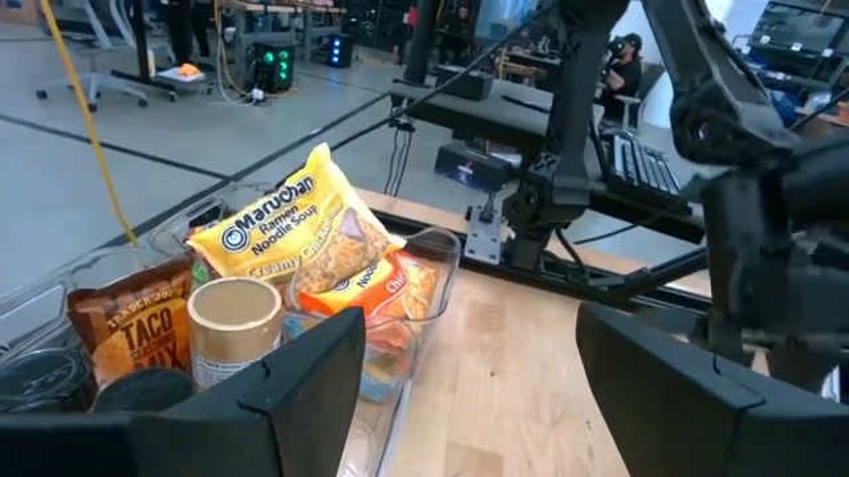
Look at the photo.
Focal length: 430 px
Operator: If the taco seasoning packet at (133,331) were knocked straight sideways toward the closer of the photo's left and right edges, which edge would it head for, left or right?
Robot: left
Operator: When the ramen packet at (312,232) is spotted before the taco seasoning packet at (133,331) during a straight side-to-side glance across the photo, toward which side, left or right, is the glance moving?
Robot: left
